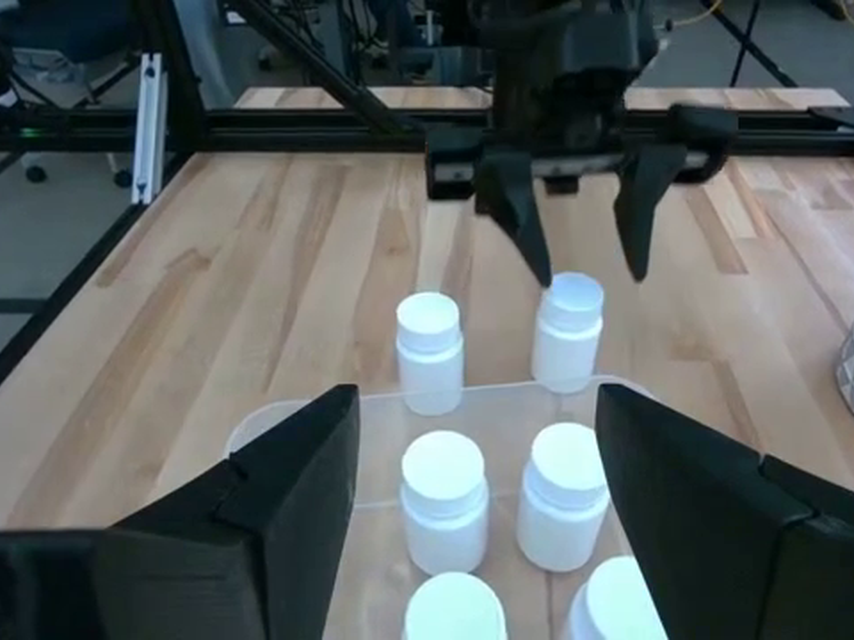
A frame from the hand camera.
If a fog effect that thickens with distance were added to this image, which of the cap at (452, 612) or the small white pill bottle at (429, 336) would stay more clearly visible?
the cap
When painting this scene from back to front, would the cap at (452, 612) be painted after the small white pill bottle at (429, 336)?
yes
If the items were numbered upward starting from the bottom of the picture, which of the small white pill bottle at (429, 336) or the cap at (452, 612) gets the larger number?
the small white pill bottle
